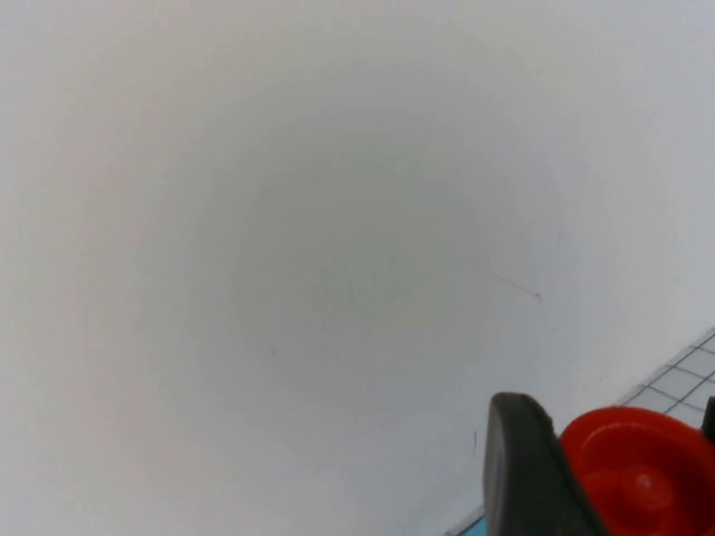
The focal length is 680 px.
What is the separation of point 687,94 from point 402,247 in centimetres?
38.9

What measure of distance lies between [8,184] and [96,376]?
0.129 metres

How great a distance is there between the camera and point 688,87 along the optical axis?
0.716 metres

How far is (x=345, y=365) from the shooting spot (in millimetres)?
541

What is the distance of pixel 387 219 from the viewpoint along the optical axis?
535 millimetres

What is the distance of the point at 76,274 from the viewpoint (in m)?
0.406

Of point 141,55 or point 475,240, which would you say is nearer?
point 141,55

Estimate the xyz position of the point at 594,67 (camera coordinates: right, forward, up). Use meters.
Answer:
(0.215, 0.628, 0.190)

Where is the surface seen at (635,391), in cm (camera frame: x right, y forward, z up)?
(31.2, 77.7, -13.3)

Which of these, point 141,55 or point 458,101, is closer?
point 141,55

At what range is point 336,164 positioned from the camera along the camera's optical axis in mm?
494

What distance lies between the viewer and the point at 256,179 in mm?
458

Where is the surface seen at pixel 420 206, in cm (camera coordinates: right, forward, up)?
(4.9, 55.1, 5.6)

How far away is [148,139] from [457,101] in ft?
0.824

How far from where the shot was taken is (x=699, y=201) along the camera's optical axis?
0.768 meters

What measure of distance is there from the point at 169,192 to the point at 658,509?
36.5 centimetres

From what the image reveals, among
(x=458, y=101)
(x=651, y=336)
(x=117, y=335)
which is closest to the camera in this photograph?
(x=117, y=335)

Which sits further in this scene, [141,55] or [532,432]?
[141,55]

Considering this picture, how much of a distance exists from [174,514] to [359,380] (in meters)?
0.169

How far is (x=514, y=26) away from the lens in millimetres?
554

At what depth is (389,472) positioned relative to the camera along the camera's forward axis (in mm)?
588

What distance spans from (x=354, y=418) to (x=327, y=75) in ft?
0.887

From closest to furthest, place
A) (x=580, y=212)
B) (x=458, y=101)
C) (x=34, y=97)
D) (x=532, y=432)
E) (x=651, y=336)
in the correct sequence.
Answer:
(x=532, y=432) → (x=34, y=97) → (x=458, y=101) → (x=580, y=212) → (x=651, y=336)
